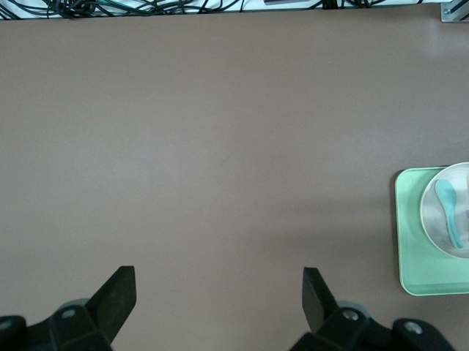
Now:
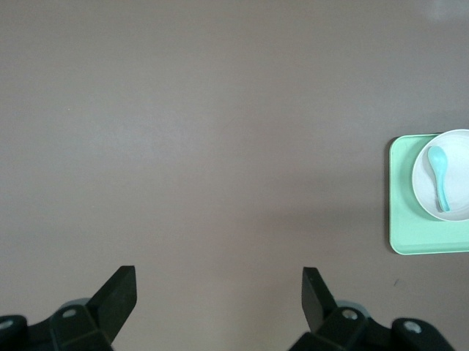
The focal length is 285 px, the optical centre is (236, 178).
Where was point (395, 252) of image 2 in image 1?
[406, 292]
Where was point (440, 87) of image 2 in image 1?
[443, 120]
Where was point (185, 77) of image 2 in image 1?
[184, 109]
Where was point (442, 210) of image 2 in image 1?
[454, 246]
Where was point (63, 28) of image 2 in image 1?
[64, 62]
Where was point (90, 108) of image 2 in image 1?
[87, 141]
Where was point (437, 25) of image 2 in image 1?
[435, 60]
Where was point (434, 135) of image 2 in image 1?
[440, 168]
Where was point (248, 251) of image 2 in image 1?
[248, 292]
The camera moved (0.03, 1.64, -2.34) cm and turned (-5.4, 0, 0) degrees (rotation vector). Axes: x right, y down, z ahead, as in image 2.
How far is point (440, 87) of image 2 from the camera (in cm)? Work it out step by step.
In image 1: (443, 120)
Lens distortion: small
With the camera's turn undone = (443, 120) rotated by (5.4, 0, 0) degrees = (448, 91)
Parallax in x = 448 - 440 = 8 px, too small to triangulate
Depth ~ 60.8 cm
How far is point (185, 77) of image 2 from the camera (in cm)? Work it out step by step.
In image 1: (184, 109)
Lens distortion: small
With the camera's turn undone = (184, 109) rotated by (5.4, 0, 0) degrees = (183, 80)
Parallax in y = 80 - 77 = 3 px, too small to triangulate
Depth ~ 60.2 cm
